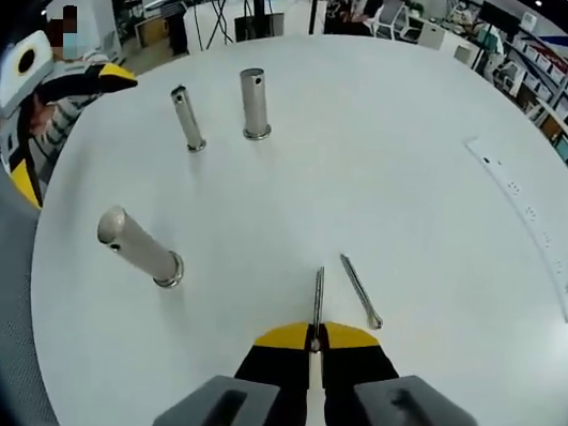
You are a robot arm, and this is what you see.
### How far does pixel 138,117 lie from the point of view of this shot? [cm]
25.1 cm

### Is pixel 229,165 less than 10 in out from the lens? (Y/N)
Y

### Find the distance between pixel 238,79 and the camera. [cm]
28.4 cm

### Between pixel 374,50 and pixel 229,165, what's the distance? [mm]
464 mm

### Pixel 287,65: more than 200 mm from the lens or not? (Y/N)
Y

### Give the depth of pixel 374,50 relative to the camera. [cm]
39.2 cm

